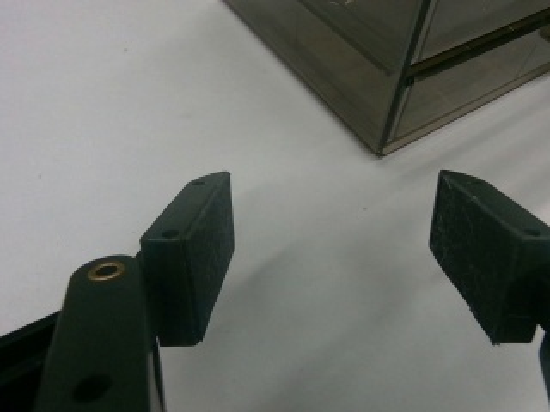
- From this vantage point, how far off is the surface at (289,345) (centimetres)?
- 10.3 cm.
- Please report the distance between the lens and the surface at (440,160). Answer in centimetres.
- 13.9 cm.
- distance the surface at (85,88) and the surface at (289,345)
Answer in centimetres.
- 13.4 cm.
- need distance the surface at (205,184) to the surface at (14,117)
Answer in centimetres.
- 10.8 cm.
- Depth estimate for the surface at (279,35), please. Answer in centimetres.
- 15.9 cm.
